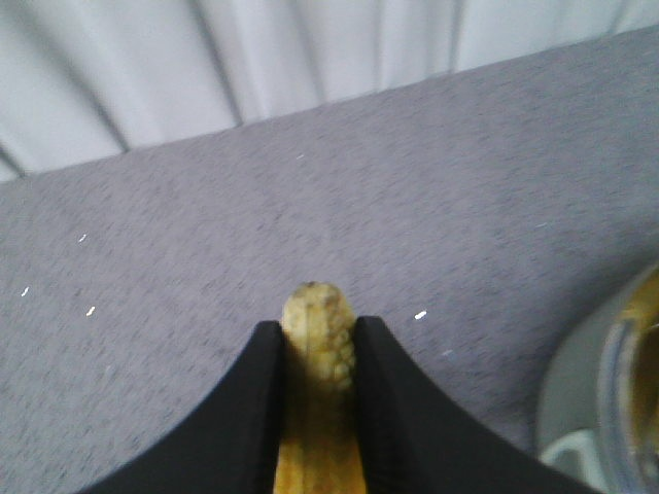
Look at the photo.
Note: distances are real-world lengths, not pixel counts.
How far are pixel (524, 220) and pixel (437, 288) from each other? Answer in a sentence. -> distance from pixel (524, 220) to pixel (437, 288) is roughly 10.3 cm
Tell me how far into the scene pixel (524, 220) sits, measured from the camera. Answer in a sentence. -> From the lens, pixel (524, 220) is about 45.9 cm away.
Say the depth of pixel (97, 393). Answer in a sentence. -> Seen from the camera, pixel (97, 393) lies at a depth of 43.5 cm.
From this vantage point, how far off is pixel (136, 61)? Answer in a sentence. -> The depth of pixel (136, 61) is 46.2 cm.
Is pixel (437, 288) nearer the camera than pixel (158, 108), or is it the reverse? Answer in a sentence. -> Between pixel (437, 288) and pixel (158, 108), the one closer to the camera is pixel (437, 288).
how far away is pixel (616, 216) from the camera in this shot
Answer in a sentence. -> In camera coordinates, pixel (616, 216) has a depth of 45.0 cm.
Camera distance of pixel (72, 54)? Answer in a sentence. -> Looking through the camera, pixel (72, 54) is about 45.7 cm away.
